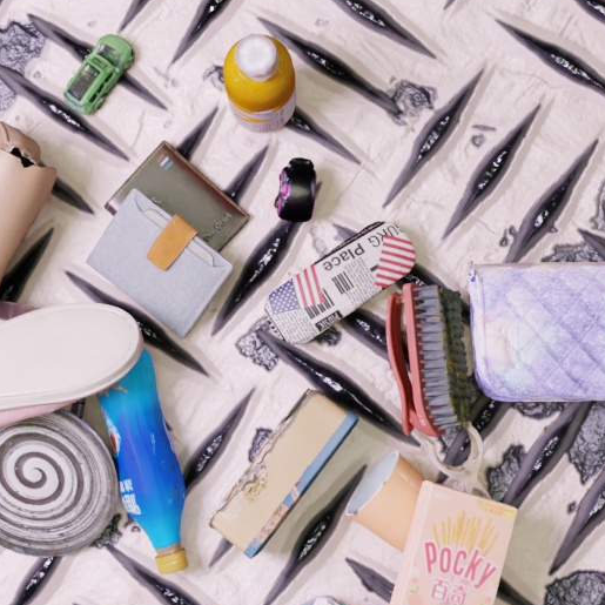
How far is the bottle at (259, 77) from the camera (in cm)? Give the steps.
Edges: (259, 34), (259, 132)
Actual span ≈ 9.4 cm
Apparent span = 132 − 34 = 98 px
Focal length ≈ 1080 px
Distance from the camera = focal length × actual span ÷ apparent span = 1080 × 9.4 ÷ 98 = 103.6 cm
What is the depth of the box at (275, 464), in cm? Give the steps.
Edges: (331, 400), (221, 546)
Actual span ≈ 17.6 cm
Apparent span = √((331 − 221)² + (546 − 400)²) = 183 px
Distance from the camera = focal length × actual span ÷ apparent span = 1080 × 17.6 ÷ 183 = 103.9 cm
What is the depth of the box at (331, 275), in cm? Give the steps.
Edges: (274, 328), (408, 236)
Actual span ≈ 16.2 cm
Apparent span = √((408 − 274)² + (328 − 236)²) = 163 px
Distance from the camera = focal length × actual span ÷ apparent span = 1080 × 16.2 ÷ 163 = 107.3 cm
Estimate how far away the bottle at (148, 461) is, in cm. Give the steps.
Edges: (126, 372), (176, 572)
Actual span ≈ 20.3 cm
Apparent span = √((176 − 126)² + (572 − 372)²) = 206 px
Distance from the camera = focal length × actual span ÷ apparent span = 1080 × 20.3 ÷ 206 = 106.4 cm
